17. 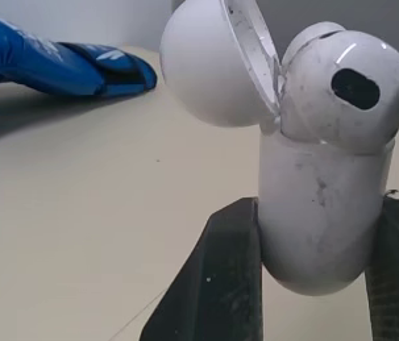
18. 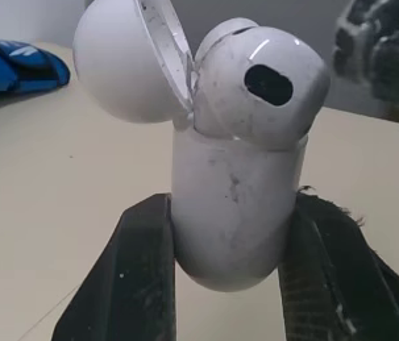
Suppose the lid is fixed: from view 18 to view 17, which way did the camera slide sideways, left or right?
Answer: left
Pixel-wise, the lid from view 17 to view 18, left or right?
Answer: left
